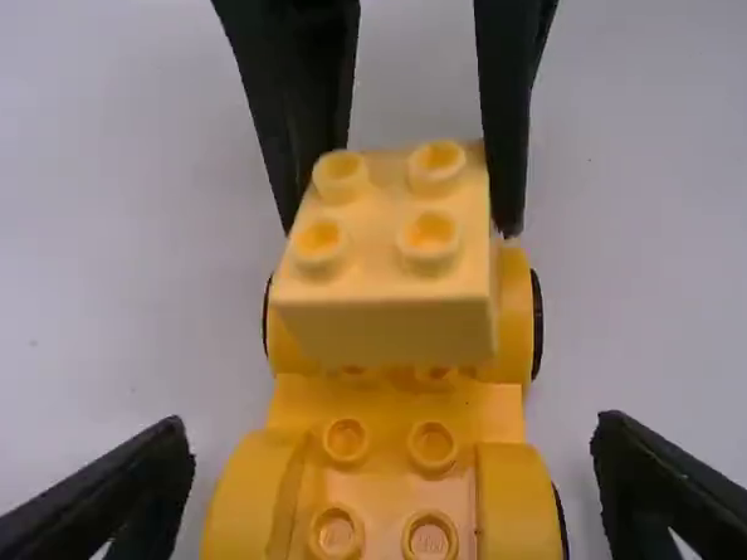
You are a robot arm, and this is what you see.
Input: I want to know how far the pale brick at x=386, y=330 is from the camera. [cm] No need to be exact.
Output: 8 centimetres
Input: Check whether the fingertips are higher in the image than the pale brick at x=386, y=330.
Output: no
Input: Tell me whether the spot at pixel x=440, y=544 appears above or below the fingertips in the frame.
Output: below
